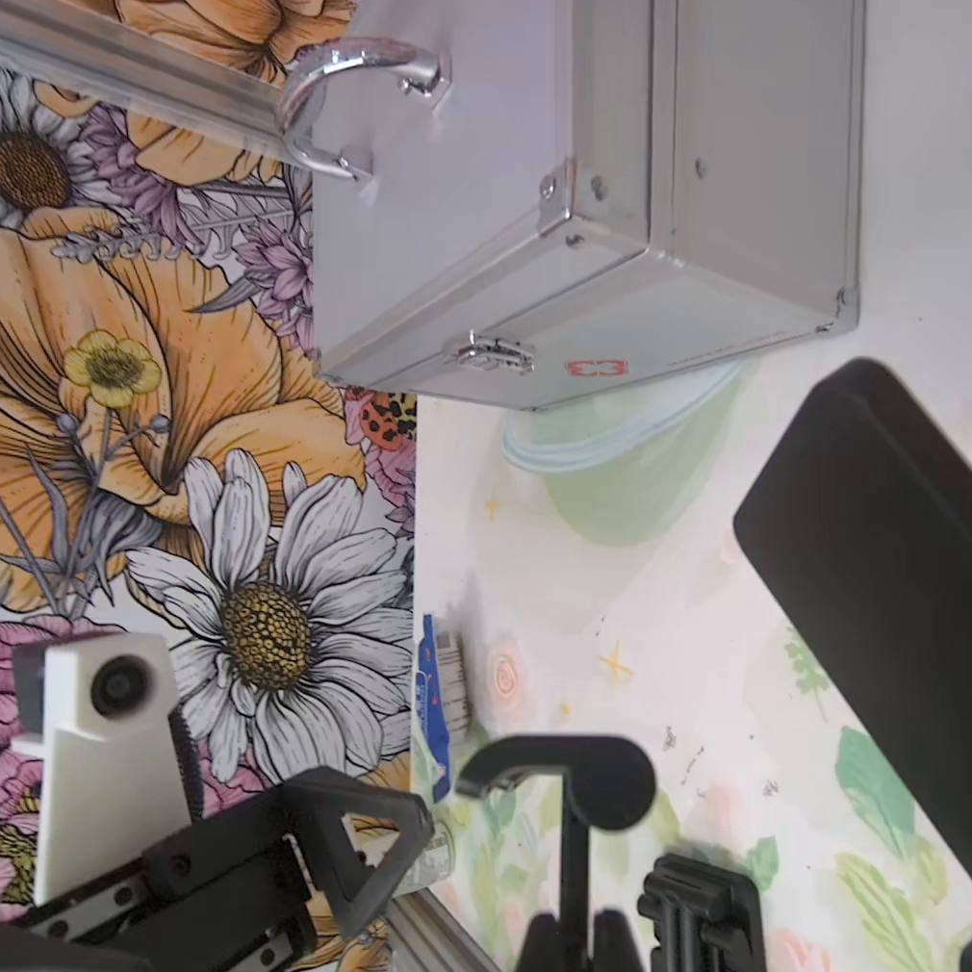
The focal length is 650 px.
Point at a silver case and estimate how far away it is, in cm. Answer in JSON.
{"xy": [659, 89], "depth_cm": 20.6}
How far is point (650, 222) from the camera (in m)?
0.210
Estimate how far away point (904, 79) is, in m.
0.269
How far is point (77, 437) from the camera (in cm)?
53.1
